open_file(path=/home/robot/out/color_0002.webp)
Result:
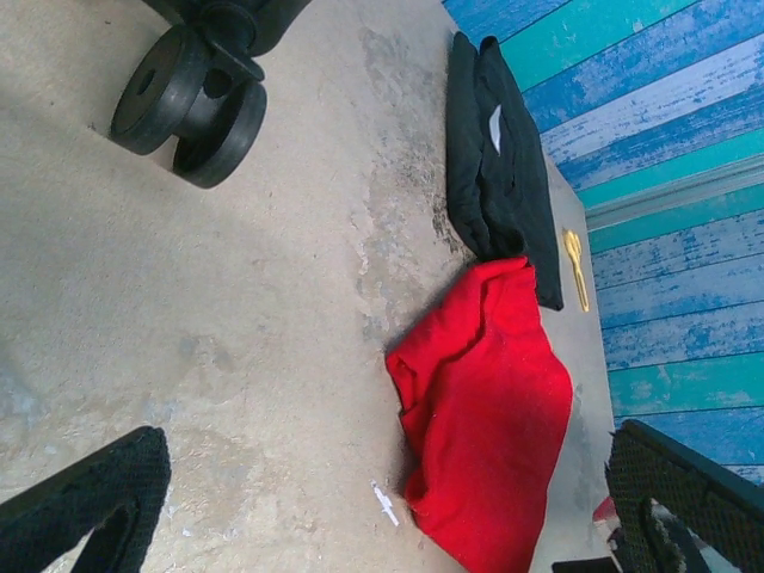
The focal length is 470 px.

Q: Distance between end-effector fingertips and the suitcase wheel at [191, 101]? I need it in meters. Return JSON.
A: {"answer_m": 0.156}
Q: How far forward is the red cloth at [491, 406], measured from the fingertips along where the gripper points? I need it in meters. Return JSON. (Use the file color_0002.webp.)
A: {"answer_m": 0.224}
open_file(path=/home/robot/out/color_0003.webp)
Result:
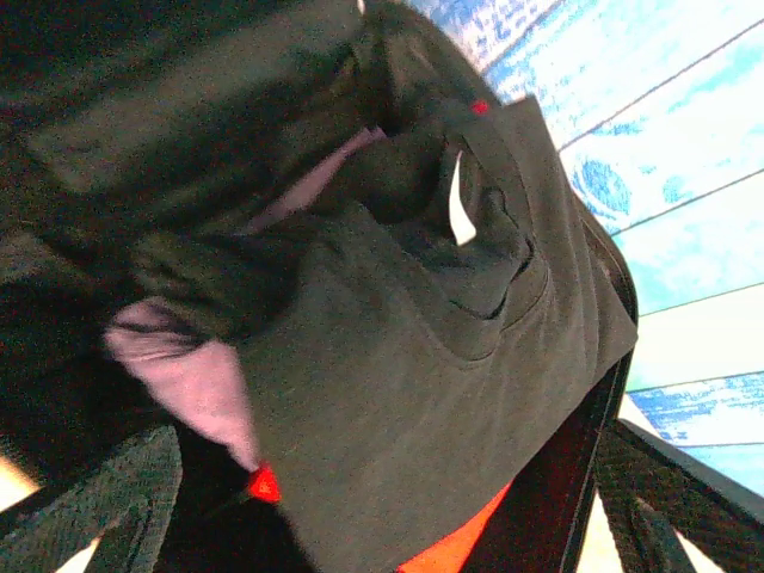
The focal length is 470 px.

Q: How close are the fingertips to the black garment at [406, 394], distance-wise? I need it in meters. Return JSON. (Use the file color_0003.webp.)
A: {"answer_m": 0.092}
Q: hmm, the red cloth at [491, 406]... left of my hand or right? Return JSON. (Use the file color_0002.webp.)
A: {"answer": "right"}
